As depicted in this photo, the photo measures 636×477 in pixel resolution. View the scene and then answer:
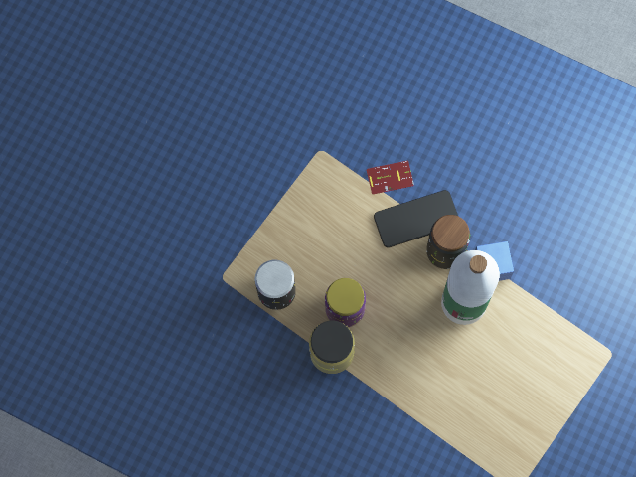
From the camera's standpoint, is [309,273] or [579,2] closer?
[309,273]

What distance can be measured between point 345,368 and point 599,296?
0.514 meters

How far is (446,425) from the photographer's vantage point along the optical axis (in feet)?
9.341

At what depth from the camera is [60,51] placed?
3055mm

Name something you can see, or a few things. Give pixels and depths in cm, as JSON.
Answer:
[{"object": "card", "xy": [390, 177], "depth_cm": 297.5}]

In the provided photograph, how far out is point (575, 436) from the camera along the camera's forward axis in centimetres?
284.0

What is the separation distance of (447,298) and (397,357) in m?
0.170

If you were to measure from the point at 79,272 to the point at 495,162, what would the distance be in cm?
84.7

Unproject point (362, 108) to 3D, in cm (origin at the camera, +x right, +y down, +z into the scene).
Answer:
(8.9, -26.0, 301.5)

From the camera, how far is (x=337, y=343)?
2.775m

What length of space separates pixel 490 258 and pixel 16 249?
3.080 feet

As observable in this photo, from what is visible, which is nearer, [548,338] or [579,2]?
[548,338]

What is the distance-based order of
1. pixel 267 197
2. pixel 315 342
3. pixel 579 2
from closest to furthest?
pixel 315 342 → pixel 267 197 → pixel 579 2

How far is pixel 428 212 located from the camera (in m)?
2.948

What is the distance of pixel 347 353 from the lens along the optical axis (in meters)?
2.770

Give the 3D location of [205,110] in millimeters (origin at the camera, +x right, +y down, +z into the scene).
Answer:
(-227, -256, 3018)

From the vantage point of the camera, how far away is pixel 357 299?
9.190 ft

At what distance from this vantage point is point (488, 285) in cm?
265.9
